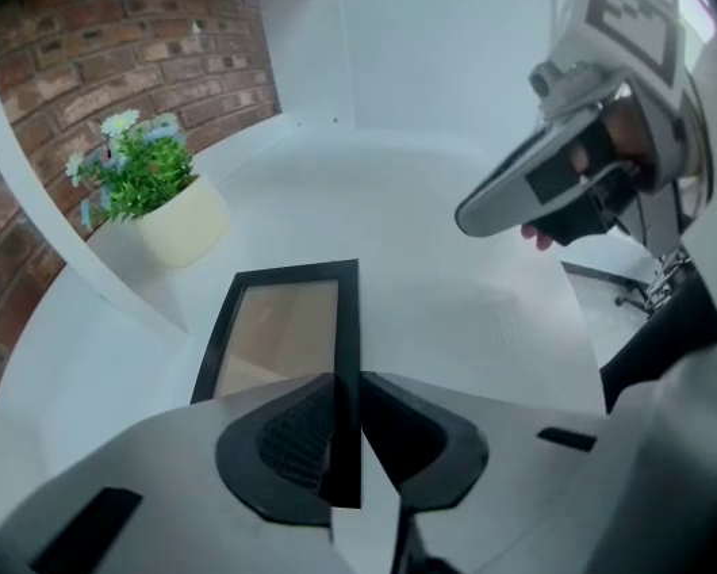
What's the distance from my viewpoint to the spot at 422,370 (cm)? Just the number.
13.2
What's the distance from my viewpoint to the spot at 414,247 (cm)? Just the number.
20.4
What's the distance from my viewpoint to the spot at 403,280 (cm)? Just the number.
17.8
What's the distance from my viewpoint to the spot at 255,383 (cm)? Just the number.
12.3
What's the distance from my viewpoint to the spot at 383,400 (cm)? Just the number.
9.6
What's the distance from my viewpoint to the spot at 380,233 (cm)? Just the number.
21.7
